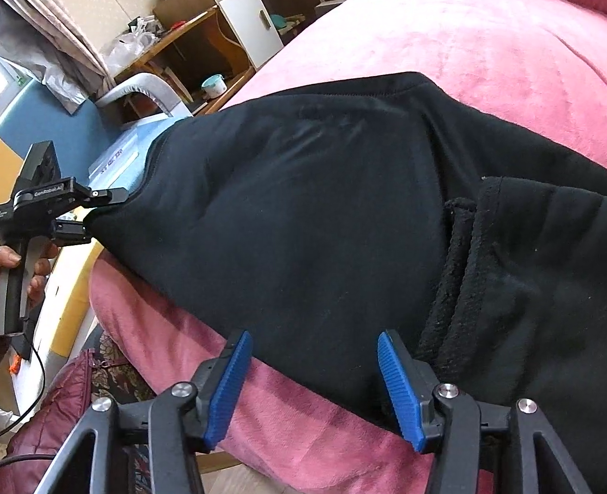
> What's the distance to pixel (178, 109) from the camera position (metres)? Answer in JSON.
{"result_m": 0.784}
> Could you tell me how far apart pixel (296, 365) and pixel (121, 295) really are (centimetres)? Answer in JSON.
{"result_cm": 19.8}
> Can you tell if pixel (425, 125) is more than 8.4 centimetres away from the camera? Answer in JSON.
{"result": true}
